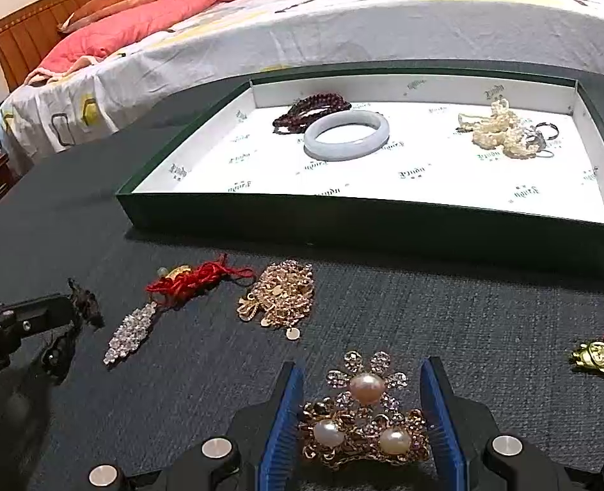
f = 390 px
camera to the spot at <565, 176> distance pls
Report lengths in inches. Leave out the unit. -> 8.5
What is the Euclidean distance between the spot at <200, 207> and the pearl brooch at <363, 415>, in inches? Leave out the unit. -> 6.4
How far does the spot at <534, 46> sit from the spot at <565, 176>, in inches? Leave out the unit. -> 12.8
quick check: the spot at <558, 474> or the pearl brooch at <363, 415> closer to cam? -> spot at <558, 474>
Is the spot at <200, 207> more remote from the camera than the spot at <492, 40>? -> No
